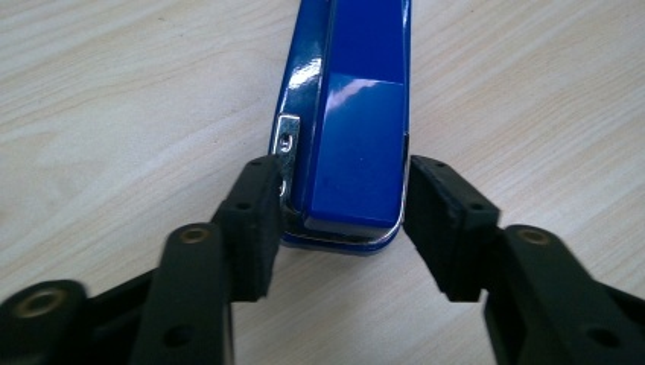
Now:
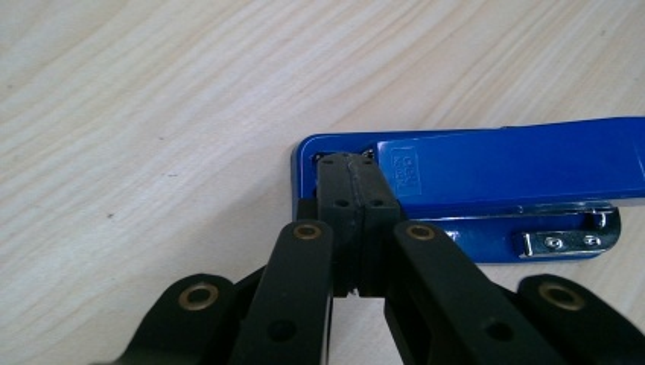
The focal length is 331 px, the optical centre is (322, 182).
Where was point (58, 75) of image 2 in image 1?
out of view
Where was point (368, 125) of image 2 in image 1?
out of view
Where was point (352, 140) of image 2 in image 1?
out of view
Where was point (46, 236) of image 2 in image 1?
out of view
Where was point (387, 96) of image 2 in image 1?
out of view
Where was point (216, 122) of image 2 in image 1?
out of view
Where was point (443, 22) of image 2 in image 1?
out of view
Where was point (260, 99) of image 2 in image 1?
out of view
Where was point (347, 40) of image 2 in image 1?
out of view
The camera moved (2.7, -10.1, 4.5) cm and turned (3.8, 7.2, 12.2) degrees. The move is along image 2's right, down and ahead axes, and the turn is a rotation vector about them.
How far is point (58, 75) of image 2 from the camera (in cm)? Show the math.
Match in image 1: out of view, so can't triangulate
Depth by eye ≈ 12.8 cm
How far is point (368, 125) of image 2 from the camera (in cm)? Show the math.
Match in image 1: out of view, so can't triangulate
Depth by eye ≈ 14.5 cm
